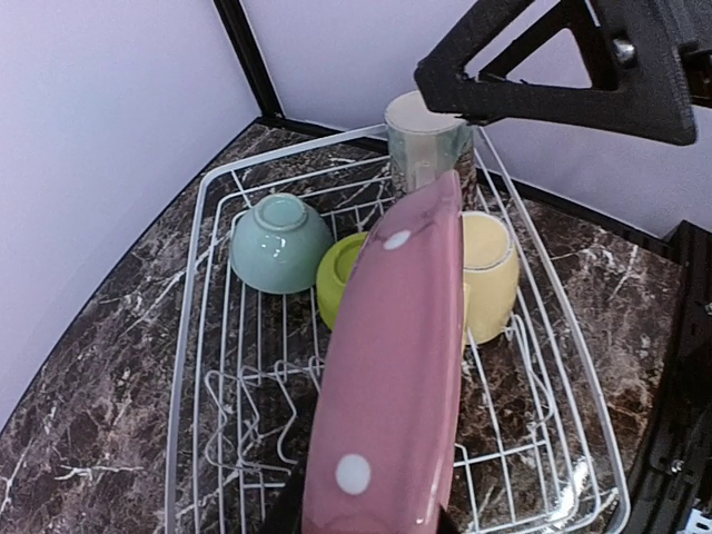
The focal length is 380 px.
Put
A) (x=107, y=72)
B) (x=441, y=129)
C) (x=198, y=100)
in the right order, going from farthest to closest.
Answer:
(x=198, y=100) → (x=107, y=72) → (x=441, y=129)

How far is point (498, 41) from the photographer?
36.4cm

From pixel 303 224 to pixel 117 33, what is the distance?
41.1cm

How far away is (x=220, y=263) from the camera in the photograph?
0.483 meters

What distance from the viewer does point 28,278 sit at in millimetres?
428

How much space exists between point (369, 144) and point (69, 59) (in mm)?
461

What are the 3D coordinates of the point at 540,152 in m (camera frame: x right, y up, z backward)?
(0.258, 0.154, -0.448)

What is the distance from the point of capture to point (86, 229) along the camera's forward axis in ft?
1.612

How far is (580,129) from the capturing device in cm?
38.0

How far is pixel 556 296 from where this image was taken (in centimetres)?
35.6

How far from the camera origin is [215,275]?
473mm

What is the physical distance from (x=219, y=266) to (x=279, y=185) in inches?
5.84

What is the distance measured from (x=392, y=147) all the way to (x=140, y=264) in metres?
0.415

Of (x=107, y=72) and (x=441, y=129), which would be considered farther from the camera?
(x=107, y=72)

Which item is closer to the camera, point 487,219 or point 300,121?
point 487,219

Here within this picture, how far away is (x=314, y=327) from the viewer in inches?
15.79

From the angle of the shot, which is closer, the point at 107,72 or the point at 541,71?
the point at 541,71

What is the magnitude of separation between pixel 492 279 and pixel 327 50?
1.488ft

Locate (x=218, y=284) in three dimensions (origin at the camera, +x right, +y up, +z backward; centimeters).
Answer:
(-16.1, -2.0, -46.3)

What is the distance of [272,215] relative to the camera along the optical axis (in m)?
0.376

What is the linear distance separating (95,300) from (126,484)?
0.291 m

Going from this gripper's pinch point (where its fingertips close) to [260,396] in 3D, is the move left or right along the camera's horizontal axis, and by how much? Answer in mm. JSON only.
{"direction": "left", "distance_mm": 90}

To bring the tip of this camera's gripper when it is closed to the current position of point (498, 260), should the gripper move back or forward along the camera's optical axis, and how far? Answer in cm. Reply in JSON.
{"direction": "forward", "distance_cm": 15.9}

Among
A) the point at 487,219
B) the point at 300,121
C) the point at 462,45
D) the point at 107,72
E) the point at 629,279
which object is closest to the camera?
the point at 462,45

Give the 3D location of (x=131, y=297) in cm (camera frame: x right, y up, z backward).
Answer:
(-30.7, -4.2, -48.7)

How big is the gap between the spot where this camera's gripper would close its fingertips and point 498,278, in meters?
0.202

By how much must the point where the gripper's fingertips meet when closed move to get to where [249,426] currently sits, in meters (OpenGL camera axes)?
(-0.100, -0.106, -0.263)
